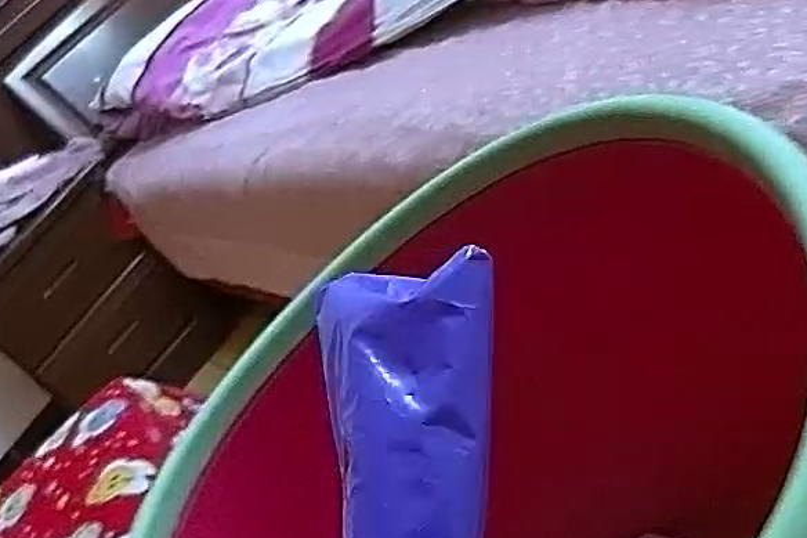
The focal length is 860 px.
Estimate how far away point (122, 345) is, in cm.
180.7
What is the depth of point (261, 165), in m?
1.106
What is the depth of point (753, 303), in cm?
26.4
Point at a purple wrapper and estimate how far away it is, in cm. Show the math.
Position in the image: (404, 342)
Endpoints: (343, 521), (482, 521)
Apparent span = 482 − 343 = 139 px
True span ≈ 1.8 cm
Distance = focal length × true span / apparent span = 860 × 1.8 / 139 = 11.1 cm
